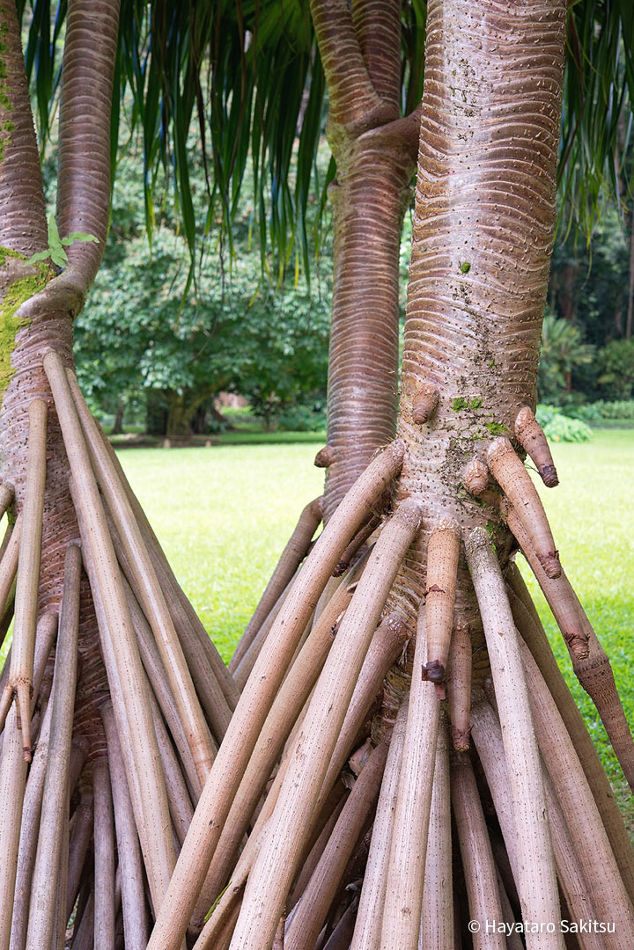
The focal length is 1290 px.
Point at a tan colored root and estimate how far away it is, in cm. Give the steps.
Location: (116, 639)
Endpoints: (51, 351), (158, 905)
Apparent size = √((158 − 51)² + (905 − 351)²) = 564 px
Actual size ≈ 105.0 cm
Depth = focal length × actual size / apparent size = 1290 × 105.0 / 564 = 240.2 cm
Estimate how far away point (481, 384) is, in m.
2.31
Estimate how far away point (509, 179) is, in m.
2.30
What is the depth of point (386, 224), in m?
2.66
